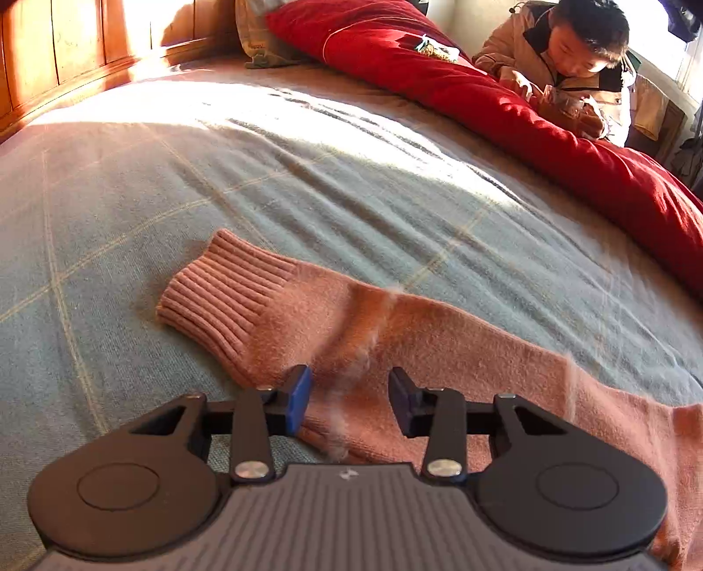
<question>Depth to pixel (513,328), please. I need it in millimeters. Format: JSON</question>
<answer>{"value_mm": 210}</answer>
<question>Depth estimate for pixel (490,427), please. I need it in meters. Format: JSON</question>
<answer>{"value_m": 0.087}</answer>
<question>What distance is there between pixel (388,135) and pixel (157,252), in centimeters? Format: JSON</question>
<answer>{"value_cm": 30.6}</answer>
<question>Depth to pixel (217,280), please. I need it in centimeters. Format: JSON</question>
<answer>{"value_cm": 18.3}</answer>
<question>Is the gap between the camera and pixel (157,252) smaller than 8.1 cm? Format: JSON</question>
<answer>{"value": false}</answer>
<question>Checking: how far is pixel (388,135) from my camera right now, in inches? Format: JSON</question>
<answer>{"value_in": 14.7}</answer>
